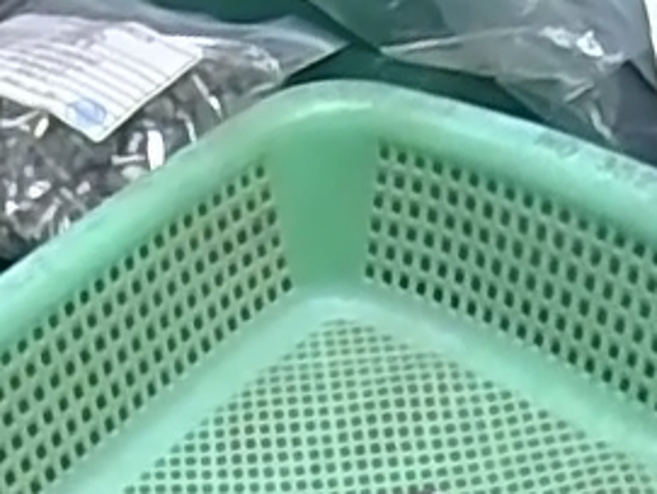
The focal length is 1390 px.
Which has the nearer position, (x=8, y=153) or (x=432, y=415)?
(x=432, y=415)

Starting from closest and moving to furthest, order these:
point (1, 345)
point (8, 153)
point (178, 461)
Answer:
point (1, 345) < point (178, 461) < point (8, 153)

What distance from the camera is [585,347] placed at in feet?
1.416

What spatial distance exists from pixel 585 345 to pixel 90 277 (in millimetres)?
151

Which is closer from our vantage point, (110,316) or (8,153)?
(110,316)

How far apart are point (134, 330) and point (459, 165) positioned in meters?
0.111

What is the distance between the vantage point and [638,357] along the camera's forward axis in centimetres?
42.0

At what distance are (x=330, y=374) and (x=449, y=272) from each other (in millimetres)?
50

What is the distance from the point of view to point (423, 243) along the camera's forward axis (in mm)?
451

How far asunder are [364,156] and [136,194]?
0.258 feet

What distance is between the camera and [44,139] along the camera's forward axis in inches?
20.26

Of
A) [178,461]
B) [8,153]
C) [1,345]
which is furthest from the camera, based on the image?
[8,153]

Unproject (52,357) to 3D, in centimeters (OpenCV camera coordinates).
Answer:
(-7.9, 3.2, 39.3)

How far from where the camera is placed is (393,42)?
0.614 metres

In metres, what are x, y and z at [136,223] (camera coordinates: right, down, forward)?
(-0.056, -0.007, 0.406)

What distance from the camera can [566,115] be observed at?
0.547 metres

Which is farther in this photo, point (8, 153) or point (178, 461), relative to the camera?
point (8, 153)

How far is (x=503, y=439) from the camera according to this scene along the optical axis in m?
0.430

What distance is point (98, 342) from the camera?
1.337 feet

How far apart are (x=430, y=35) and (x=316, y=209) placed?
17.6 centimetres

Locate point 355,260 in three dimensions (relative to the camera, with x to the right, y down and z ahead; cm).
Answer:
(0.9, 0.4, 46.3)

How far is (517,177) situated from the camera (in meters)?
0.419

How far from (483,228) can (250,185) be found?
0.240 feet
